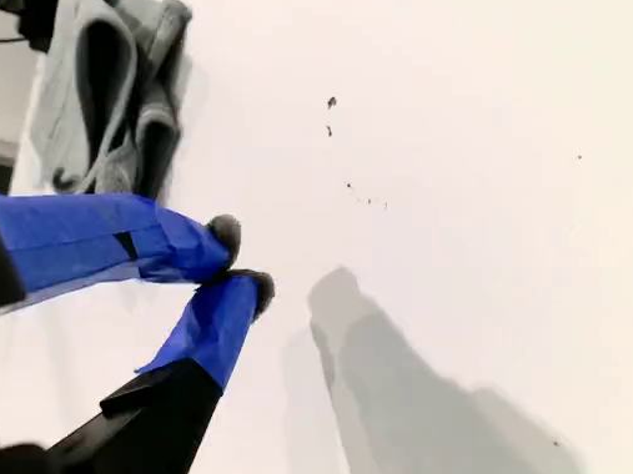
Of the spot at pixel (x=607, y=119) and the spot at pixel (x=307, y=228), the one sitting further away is the spot at pixel (x=307, y=228).
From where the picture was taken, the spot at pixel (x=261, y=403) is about 17.9 cm away.
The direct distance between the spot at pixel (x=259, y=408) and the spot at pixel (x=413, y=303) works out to 7.1 cm.
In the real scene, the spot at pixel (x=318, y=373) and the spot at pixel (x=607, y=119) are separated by 9.6 cm, point to point.
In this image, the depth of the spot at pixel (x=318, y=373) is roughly 16.0 cm.
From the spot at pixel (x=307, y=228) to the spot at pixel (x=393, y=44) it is 5.8 cm.
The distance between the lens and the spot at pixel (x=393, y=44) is 15.1 cm.
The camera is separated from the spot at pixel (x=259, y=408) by 18.0 cm.
